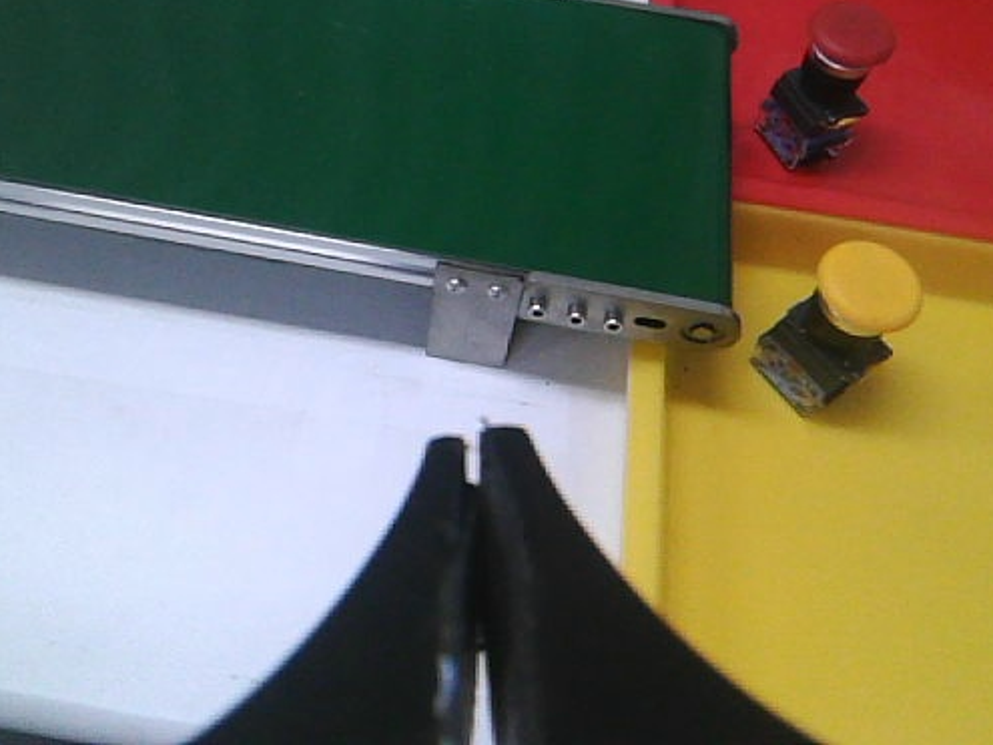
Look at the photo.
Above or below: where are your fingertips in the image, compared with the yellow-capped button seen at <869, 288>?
below
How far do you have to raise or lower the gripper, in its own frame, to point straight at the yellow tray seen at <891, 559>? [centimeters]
down: 17.7 cm
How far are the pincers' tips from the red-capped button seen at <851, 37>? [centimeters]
37.6 cm
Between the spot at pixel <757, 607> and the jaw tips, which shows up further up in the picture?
the jaw tips
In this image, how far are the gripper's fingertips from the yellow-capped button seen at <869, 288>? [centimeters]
28.3 cm
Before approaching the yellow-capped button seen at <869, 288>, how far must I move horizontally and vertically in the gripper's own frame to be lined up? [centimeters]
right: 14.1 cm, then down: 7.2 cm
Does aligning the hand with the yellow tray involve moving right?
yes
